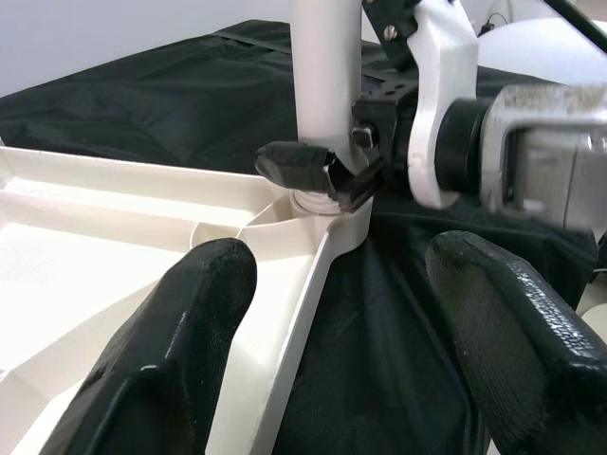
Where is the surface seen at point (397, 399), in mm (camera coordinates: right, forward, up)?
(46, 200, -88)

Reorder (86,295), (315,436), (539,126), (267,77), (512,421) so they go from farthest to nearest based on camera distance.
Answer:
(267,77) → (86,295) → (315,436) → (539,126) → (512,421)

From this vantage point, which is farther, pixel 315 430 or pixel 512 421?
pixel 315 430

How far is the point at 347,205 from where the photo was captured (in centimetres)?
20.3

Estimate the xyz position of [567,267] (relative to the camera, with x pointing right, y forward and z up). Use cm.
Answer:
(16.9, 25.6, -2.6)

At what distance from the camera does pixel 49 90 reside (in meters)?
0.43

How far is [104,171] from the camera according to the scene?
0.907 feet

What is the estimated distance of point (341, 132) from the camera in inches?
8.52

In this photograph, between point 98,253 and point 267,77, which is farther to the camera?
point 267,77

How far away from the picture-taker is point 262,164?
225 mm

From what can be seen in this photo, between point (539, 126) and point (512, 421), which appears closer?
point (512, 421)

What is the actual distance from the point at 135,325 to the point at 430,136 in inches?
5.72

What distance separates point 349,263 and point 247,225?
73 millimetres

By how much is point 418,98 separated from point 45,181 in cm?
27.9

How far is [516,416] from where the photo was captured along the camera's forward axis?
2.55 inches

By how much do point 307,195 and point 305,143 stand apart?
0.097 ft

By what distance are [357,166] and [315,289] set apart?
75 millimetres

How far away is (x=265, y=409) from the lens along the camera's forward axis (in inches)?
6.17

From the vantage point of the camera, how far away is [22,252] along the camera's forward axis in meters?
0.27

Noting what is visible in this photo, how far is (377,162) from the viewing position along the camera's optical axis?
202mm

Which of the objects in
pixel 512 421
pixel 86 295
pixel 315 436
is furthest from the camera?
pixel 86 295

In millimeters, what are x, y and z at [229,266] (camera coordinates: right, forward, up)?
(-17, 84, -8)

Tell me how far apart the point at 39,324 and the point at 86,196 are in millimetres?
102
